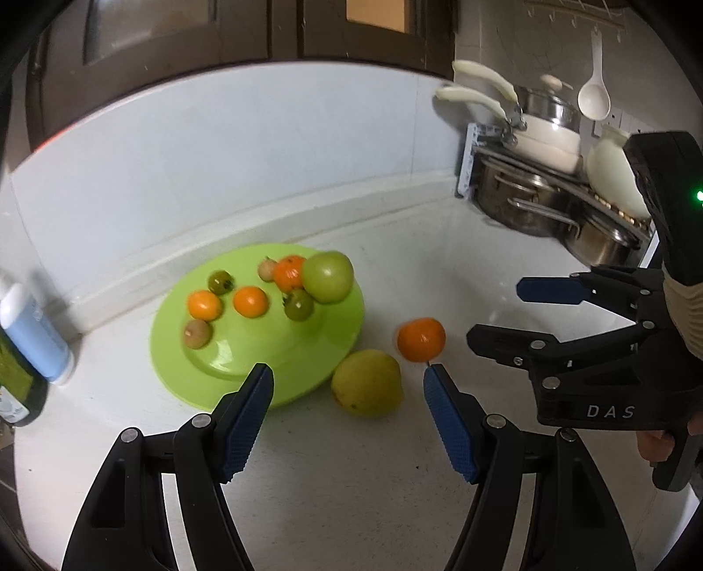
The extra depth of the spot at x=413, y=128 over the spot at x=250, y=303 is 13.2 cm.
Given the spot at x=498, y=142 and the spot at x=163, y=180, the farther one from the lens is the spot at x=498, y=142.
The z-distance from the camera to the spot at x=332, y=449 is 17.1 cm.
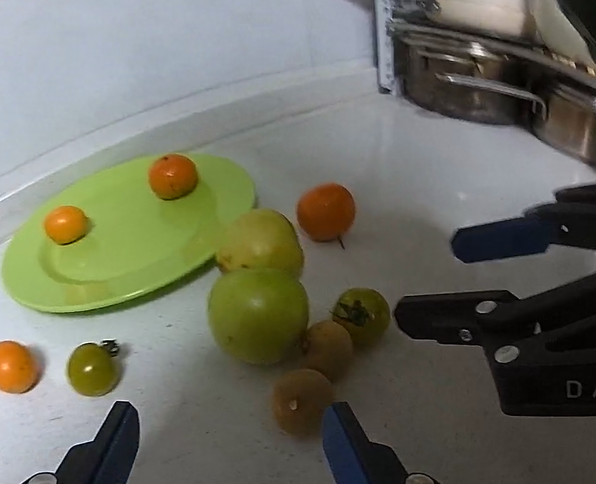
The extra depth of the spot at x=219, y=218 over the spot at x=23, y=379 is 11.5 cm.
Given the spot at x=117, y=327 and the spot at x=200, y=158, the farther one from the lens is the spot at x=200, y=158.
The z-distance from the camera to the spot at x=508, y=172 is 36.7 cm.
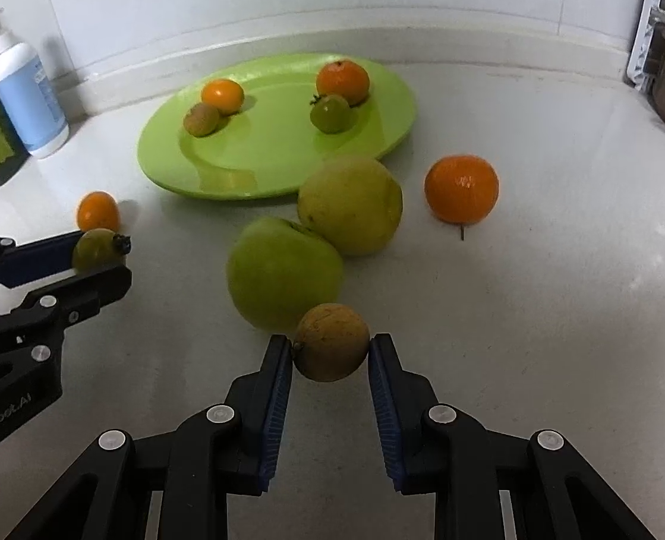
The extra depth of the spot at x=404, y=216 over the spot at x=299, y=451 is 7.2 cm.
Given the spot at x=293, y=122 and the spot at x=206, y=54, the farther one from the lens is the spot at x=206, y=54.
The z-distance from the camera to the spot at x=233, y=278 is 14.5 cm.
